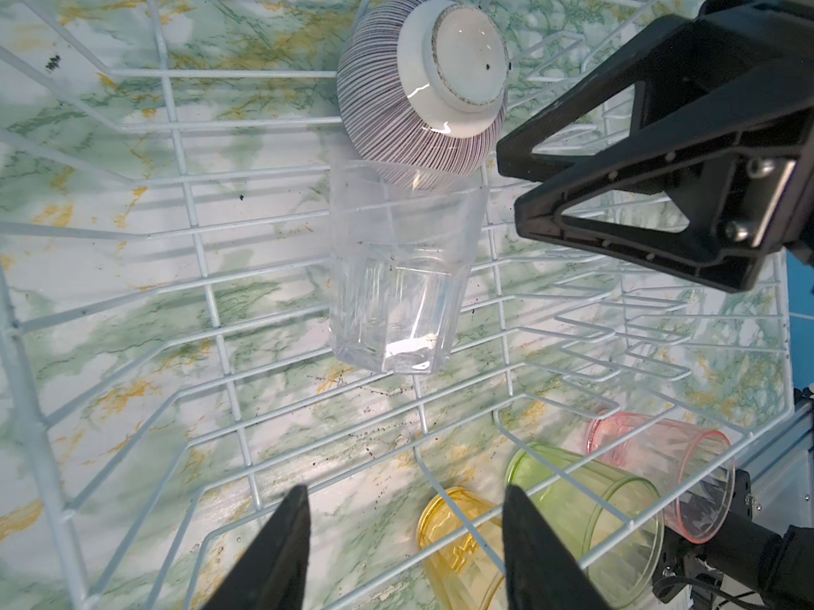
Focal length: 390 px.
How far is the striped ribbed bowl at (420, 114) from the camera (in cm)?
21.6
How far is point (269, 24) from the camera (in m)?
0.24
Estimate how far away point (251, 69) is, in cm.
23.3
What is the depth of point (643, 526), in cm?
28.7
